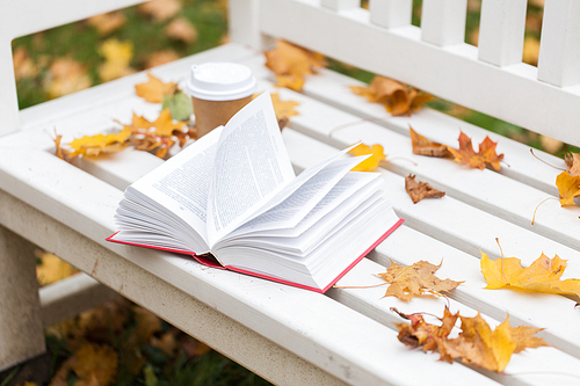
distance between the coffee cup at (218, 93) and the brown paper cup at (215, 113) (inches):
1.0
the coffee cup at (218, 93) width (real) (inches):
3.1
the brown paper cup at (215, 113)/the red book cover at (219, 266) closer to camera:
red book cover
